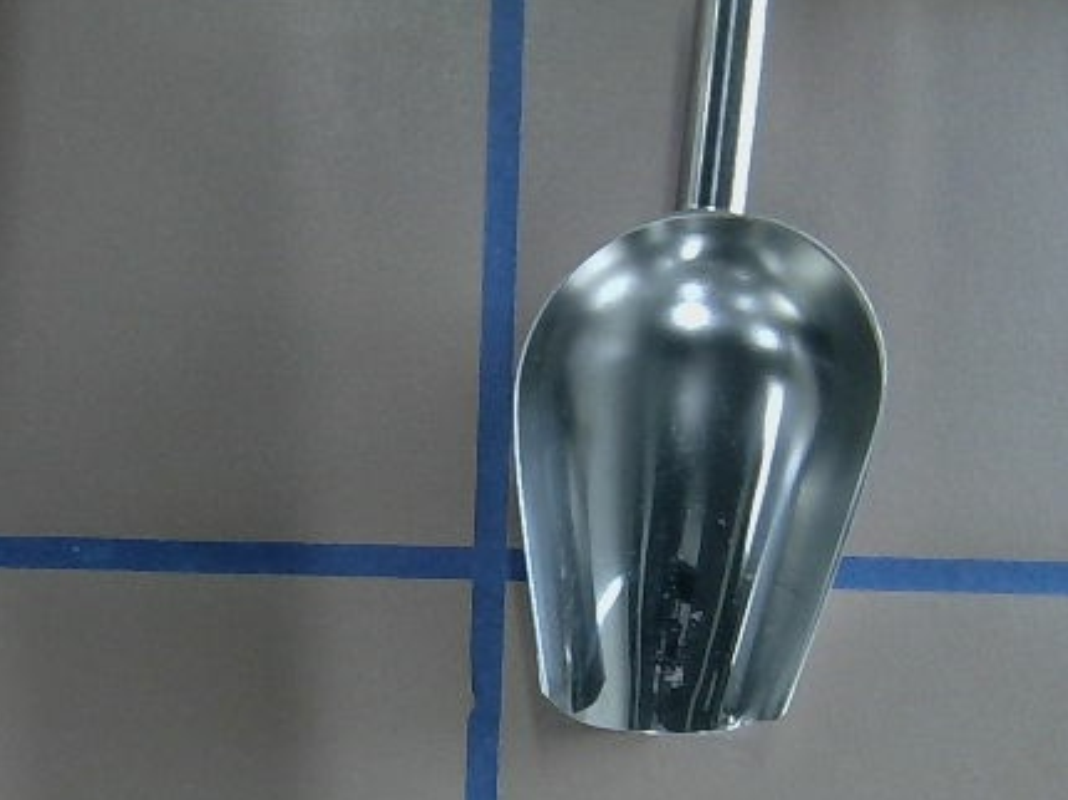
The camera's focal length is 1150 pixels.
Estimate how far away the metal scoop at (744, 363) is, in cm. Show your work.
Real span: about 9.4 cm
Edge pixels: (538, 320), (883, 393)
Span in the image = sqrt((883 - 538)^2 + (393 - 320)^2) = 353 px
Depth = focal length * real span / span in the image = 1150 * 9.4 / 353 = 30.6 cm
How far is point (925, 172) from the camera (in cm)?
34.2
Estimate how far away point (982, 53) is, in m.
0.34
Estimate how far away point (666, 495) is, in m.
0.32
